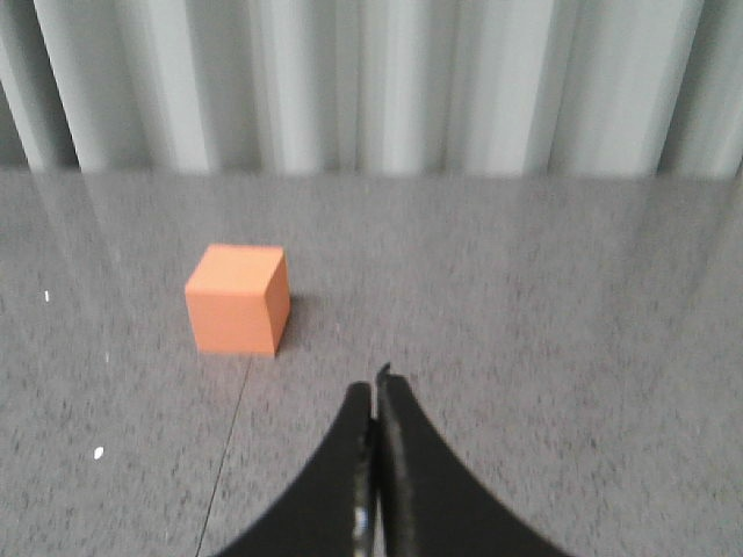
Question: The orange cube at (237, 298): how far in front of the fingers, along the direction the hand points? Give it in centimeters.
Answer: 27.7 centimeters ahead.

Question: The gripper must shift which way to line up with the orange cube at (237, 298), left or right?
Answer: Confirmed: left.

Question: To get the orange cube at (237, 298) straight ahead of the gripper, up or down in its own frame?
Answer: You'd move down.

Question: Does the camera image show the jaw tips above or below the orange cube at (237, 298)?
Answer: In the camera image, the jaw tips are below the orange cube at (237, 298).

